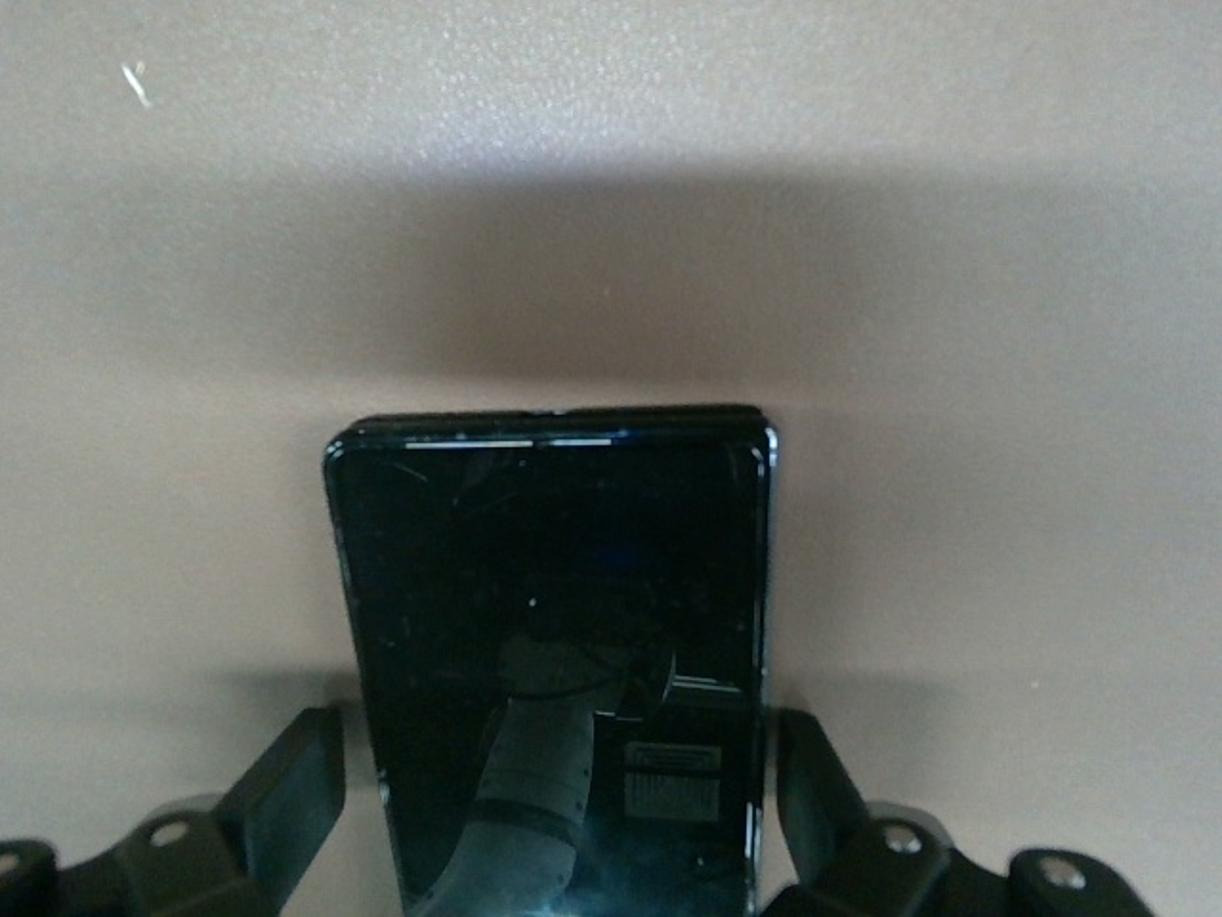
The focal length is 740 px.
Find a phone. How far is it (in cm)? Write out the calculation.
Location: (554, 568)
Endpoints: (359, 661), (762, 661)
Span in the image = 762 - 359 = 403 px
Real span ≈ 7.0 cm
Depth = focal length · real span / span in the image = 740 · 7.0 / 403 = 12.9 cm
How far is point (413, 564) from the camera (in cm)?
12.2
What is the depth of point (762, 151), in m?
0.11
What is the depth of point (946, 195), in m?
0.11
